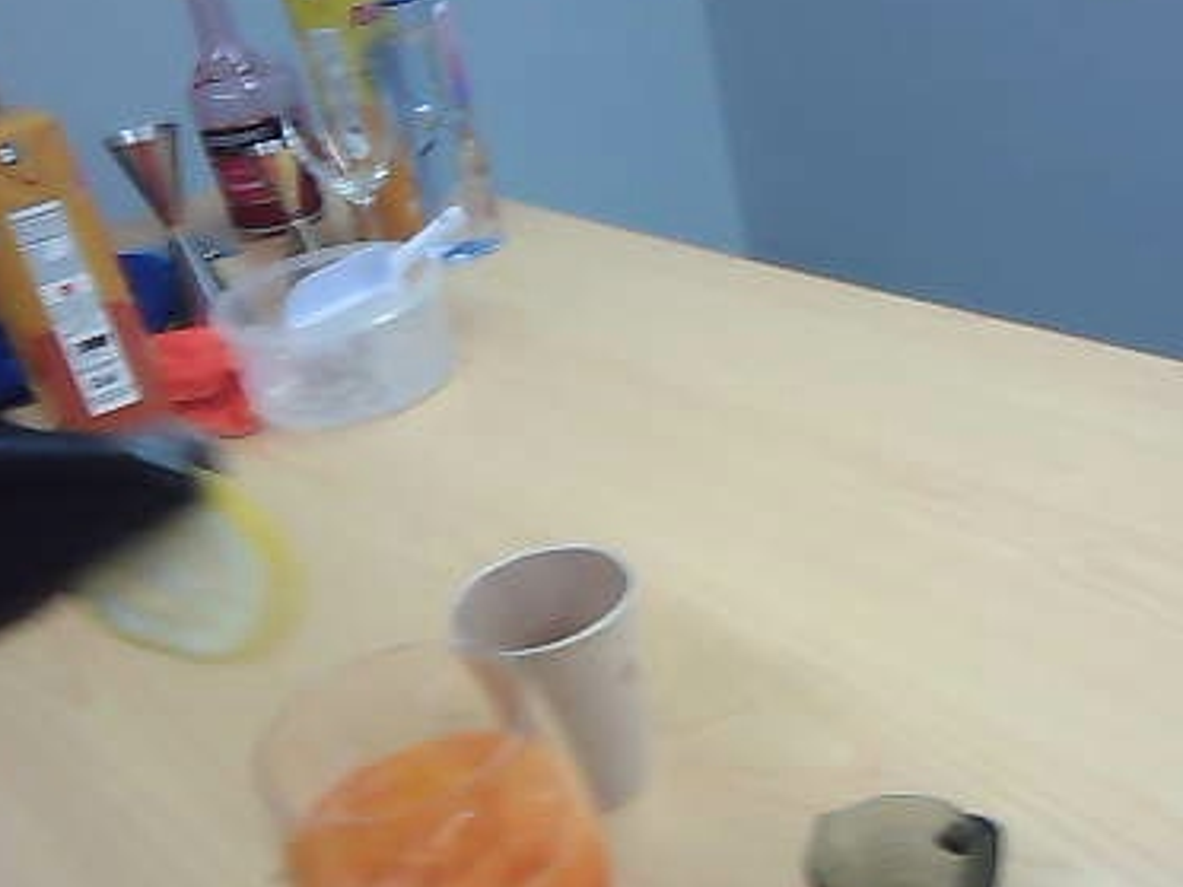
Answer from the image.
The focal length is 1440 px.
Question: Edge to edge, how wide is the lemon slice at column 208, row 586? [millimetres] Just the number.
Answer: 38

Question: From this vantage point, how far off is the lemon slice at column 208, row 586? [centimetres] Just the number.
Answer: 30.9

